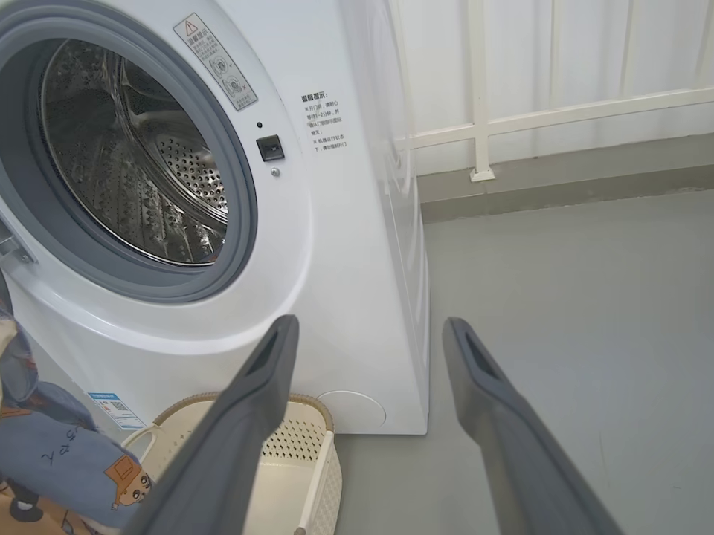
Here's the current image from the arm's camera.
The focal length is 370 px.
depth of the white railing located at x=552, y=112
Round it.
about 97 cm
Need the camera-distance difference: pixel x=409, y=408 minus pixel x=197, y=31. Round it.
about 21 cm
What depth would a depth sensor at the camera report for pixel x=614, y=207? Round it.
about 92 cm
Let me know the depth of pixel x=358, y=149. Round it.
about 31 cm
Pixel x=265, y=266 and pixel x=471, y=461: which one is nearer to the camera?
pixel x=265, y=266
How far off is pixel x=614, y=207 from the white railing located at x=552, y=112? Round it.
about 30 cm
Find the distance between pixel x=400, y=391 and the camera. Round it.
about 48 cm
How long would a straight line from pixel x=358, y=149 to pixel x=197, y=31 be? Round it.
about 16 cm
